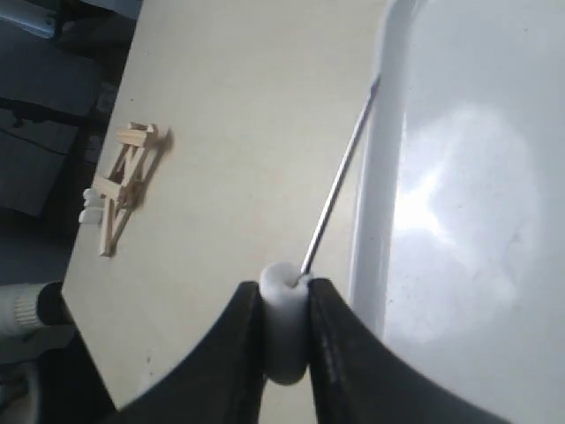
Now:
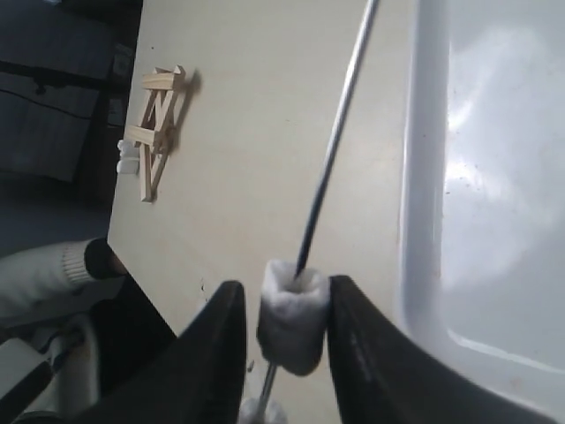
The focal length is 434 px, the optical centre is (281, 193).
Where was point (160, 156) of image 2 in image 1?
[123, 211]
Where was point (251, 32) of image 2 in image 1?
[223, 103]
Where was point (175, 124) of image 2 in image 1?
[143, 179]
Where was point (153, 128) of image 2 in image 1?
[120, 182]
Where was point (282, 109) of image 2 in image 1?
[245, 184]
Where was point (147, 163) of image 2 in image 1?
[110, 217]
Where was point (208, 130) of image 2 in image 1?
[174, 192]
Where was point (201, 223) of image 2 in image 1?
[156, 288]
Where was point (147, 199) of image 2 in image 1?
[106, 253]
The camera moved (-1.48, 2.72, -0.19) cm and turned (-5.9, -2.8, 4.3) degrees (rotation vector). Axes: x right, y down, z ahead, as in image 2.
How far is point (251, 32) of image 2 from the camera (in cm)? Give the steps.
In image 1: (223, 103)
Lens distortion: small
Corrected for the turn = (223, 103) rotated by (5.9, 2.8, -4.3) degrees = (235, 60)
Shift in y = 60 − 32 = 28 px
Pixels from centre = 60 − 193 = -133 px
Depth = (focal length × move down − pixels from centre × move ahead) ÷ shift = (434 × 2.72 − (-133) × (-0.19)) ÷ 28 = (1180.48 − 25.27) ÷ 28 = 1155.21 ÷ 28 = 41.3 cm
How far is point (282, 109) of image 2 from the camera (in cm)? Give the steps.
In image 1: (245, 184)
Lens distortion: small
Corrected for the turn = (245, 184) rotated by (5.9, 2.8, -4.3) degrees = (264, 141)
Shift in y = 141 − 109 = 32 px
Pixels from centre = 141 − 193 = -52 px
Depth = (focal length × move down − pixels from centre × move ahead) ÷ shift = (434 × 2.72 − (-52) × (-0.19)) ÷ 32 = (1180.48 − 9.88) ÷ 32 = 1170.6 ÷ 32 = 36.6 cm
